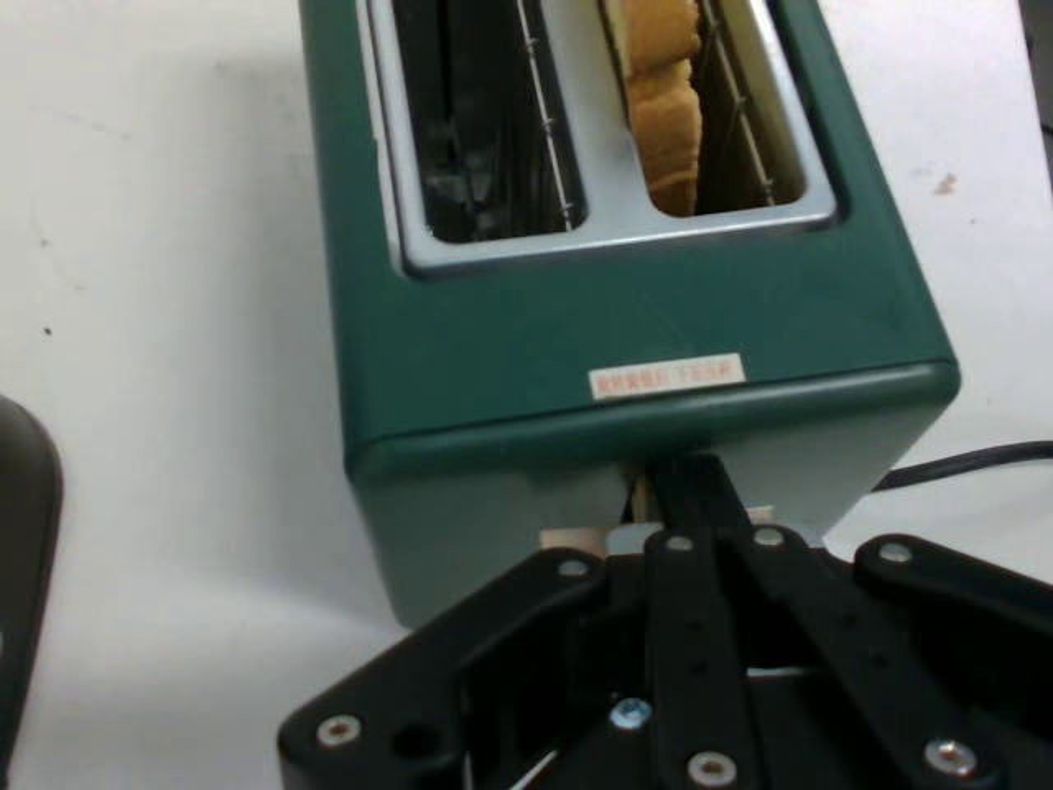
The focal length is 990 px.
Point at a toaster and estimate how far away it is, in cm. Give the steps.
Position in the image: (547, 336)
Edge pixels: (333, 315), (915, 258)
Size in the image = √((915 − 333)² + (315 − 258)²) = 585 px
Real size ≈ 12.1 cm
Distance = focal length × real size ÷ size in the image = 990 × 12.1 ÷ 585 = 20.5 cm
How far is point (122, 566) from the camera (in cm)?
33.7
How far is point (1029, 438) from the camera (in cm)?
36.1
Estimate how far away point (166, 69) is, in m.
0.426
